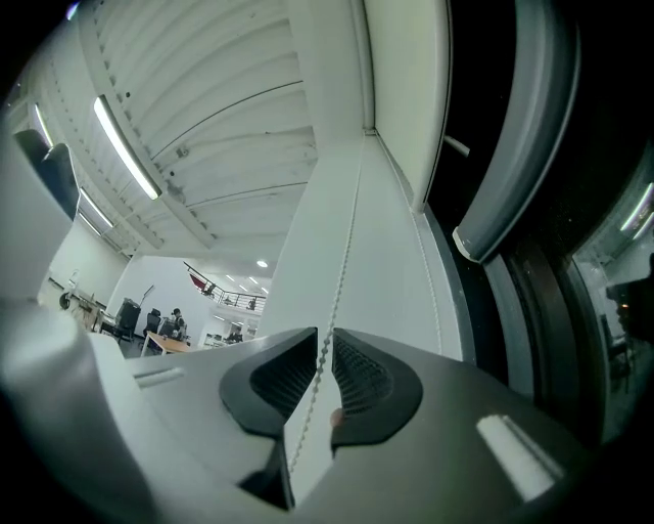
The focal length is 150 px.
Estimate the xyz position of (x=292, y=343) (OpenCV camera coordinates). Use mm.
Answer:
(-20, 49, 80)

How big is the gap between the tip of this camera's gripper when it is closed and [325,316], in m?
0.060

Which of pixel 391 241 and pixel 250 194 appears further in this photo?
pixel 250 194

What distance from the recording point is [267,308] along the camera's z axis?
0.595 ft

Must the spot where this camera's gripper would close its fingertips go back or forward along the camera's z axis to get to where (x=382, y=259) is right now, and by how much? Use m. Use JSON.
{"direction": "forward", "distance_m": 0.087}

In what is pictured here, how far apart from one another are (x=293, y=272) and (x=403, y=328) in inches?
5.90

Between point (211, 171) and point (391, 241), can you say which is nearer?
point (391, 241)

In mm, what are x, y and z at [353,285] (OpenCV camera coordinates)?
(30, 34, 182)

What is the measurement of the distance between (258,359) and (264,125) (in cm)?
120.0

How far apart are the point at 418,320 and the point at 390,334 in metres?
0.033

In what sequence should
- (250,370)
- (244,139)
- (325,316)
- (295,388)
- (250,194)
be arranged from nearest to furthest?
(250,370), (295,388), (325,316), (244,139), (250,194)

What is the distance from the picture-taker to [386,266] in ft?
0.613

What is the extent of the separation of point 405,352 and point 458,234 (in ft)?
0.514

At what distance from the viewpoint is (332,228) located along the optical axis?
24.2cm

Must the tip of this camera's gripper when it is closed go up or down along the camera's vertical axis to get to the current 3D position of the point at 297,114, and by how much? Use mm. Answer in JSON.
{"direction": "up", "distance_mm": 897}

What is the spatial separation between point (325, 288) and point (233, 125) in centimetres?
125.7

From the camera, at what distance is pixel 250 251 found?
173.0 centimetres

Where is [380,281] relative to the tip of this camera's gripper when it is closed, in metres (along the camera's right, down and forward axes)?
(0.070, -0.023, 0.070)

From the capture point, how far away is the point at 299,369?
0.080 m

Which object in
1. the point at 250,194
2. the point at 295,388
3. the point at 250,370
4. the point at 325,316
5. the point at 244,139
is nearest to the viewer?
the point at 250,370

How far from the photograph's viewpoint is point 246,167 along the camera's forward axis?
3.403ft

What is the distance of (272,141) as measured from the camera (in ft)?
2.853

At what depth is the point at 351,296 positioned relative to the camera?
174mm

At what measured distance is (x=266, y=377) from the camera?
5.8 centimetres

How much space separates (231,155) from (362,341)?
1.419 meters

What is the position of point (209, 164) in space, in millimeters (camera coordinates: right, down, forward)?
(-994, -780, 999)

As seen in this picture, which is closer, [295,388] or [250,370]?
[250,370]
